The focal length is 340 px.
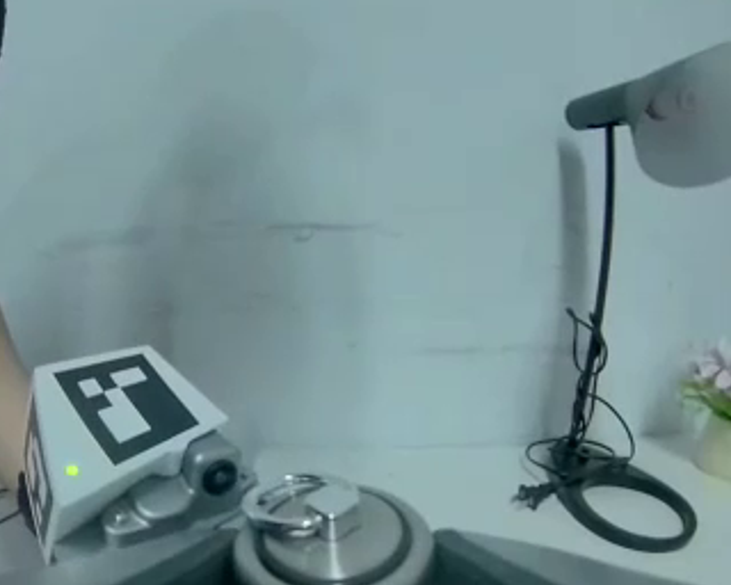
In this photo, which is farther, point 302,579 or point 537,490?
point 537,490

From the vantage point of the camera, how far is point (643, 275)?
488 mm

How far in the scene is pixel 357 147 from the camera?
443mm

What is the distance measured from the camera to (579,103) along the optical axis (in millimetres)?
407

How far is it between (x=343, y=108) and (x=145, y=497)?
47.2 centimetres

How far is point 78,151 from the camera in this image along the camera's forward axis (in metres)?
0.403

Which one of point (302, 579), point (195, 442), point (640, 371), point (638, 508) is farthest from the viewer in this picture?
point (640, 371)

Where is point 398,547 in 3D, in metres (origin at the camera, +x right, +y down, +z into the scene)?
(0.010, 0.064, 0.073)

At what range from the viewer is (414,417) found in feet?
1.446

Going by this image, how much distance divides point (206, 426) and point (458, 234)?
39.0cm

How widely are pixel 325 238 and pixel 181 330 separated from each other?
222 mm

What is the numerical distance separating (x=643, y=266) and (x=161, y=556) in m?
0.665

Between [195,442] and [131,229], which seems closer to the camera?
[195,442]

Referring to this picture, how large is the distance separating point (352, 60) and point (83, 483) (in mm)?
536

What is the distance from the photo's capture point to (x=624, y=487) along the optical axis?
321mm

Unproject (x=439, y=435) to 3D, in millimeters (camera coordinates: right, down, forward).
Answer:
(106, 194, 444)

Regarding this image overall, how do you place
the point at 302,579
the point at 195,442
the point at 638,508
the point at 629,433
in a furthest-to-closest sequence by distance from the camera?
the point at 629,433 → the point at 638,508 → the point at 195,442 → the point at 302,579

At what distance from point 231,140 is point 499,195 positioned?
0.359 m

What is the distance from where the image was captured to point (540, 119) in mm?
475

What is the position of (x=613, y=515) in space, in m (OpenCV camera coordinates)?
(0.271, 0.219, 0.276)

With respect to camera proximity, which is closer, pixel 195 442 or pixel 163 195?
pixel 195 442

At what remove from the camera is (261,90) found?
0.433 m

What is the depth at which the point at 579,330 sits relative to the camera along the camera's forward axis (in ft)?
1.536
